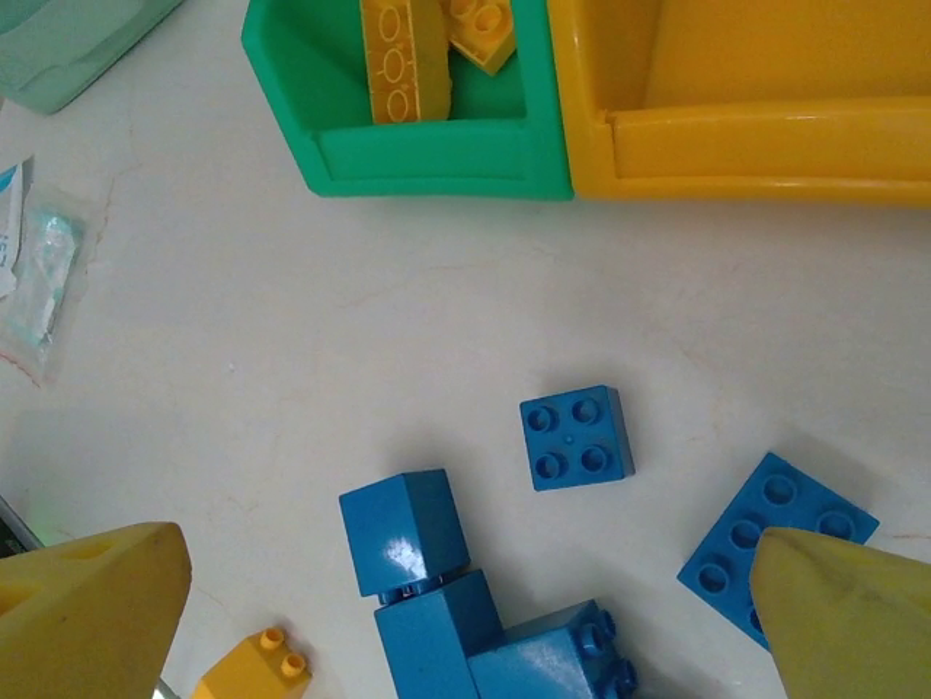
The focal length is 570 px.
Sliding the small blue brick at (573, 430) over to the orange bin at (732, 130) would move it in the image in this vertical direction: up.
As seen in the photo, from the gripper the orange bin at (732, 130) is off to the right.
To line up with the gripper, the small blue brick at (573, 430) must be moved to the left in this image.
